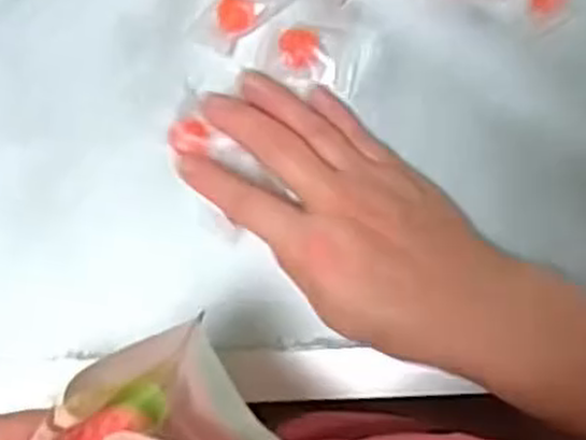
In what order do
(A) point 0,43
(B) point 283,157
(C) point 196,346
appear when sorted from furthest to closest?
(A) point 0,43, (B) point 283,157, (C) point 196,346

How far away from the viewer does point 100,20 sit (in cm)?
45.8

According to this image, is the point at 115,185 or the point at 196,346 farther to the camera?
the point at 115,185

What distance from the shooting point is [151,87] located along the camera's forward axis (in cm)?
44.9

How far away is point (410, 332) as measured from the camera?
1.260 ft

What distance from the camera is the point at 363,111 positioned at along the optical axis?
0.44 meters

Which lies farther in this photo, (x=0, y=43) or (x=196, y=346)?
(x=0, y=43)

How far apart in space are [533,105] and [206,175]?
173 mm

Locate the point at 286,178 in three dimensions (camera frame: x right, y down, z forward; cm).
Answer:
(-0.3, -2.0, 40.1)

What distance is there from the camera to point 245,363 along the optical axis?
1.423 feet

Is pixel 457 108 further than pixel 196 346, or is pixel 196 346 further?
pixel 457 108

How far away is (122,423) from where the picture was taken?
326 mm

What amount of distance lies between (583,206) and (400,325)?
0.393 ft

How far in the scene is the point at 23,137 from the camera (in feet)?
1.48

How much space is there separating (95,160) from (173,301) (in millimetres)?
85

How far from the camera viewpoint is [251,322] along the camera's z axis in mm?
433

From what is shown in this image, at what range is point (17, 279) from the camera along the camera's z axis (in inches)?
17.44

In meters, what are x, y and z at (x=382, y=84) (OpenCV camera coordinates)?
(0.047, -0.072, 0.443)

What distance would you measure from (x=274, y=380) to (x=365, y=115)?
143 mm

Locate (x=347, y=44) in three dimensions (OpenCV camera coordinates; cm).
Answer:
(2.9, -9.3, 44.5)

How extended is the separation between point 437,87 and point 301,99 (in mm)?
73

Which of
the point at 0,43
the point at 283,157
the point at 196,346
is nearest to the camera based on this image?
the point at 196,346
